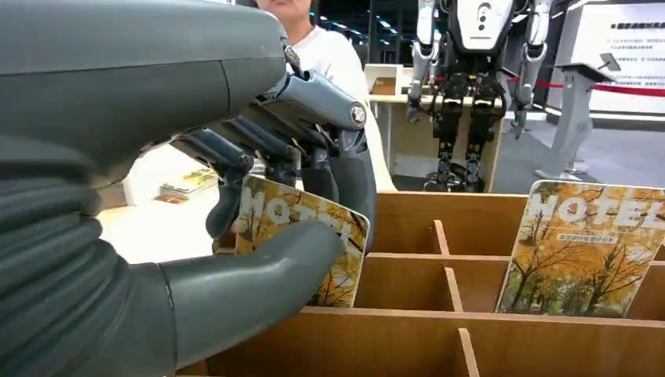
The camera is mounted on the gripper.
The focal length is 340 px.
How far away from the viewer does the point at 430,31 sit?
(a) 2282 millimetres (b) 3223 millimetres
=> (a)
Depth reading at the point at 173,158?
(a) 292 millimetres (b) 600 millimetres
=> (b)
Answer this for the image: the point at 615,232 closer to the camera than the point at 391,225?
(a) Yes (b) No
=> (a)
Compute the depth of the point at 511,220 in camera coordinates.
(a) 72 millimetres (b) 116 millimetres (c) 185 millimetres
=> (c)
Quick one: depth of the point at 582,195?
(a) 143 millimetres (b) 66 millimetres
=> (a)
distance camera the point at 589,199
(a) 143 millimetres (b) 99 millimetres
=> (a)
